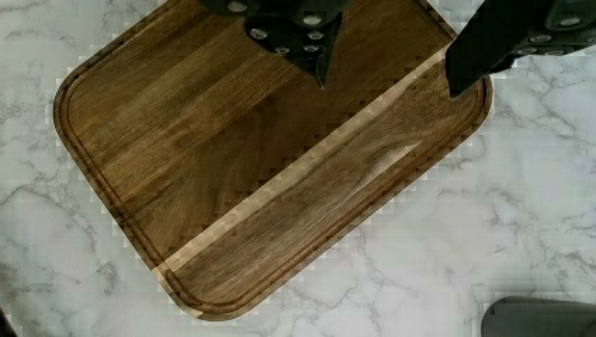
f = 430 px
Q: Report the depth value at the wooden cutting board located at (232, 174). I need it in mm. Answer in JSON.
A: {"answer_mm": 436}
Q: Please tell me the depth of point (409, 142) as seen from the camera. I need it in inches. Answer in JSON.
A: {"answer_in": 17.2}
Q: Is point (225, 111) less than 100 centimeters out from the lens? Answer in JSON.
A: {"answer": true}
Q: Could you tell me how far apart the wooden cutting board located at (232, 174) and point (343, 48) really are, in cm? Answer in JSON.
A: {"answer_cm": 17.5}
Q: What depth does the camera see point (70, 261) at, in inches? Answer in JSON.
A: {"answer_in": 17.4}
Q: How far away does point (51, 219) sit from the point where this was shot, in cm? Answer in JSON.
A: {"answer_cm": 44.9}
